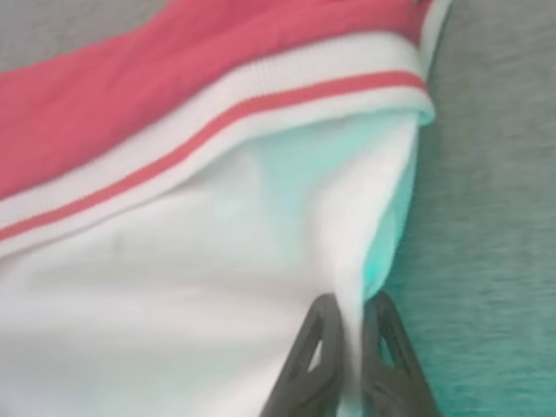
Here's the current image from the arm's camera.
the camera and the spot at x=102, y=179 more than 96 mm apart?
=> Yep
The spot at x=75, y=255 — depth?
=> 123 mm
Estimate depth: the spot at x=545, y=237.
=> 94 mm
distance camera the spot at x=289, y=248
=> 107 mm
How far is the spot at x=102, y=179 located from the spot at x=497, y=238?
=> 95 mm
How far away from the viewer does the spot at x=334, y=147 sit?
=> 107 mm
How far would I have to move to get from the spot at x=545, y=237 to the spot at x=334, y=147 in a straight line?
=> 49 mm
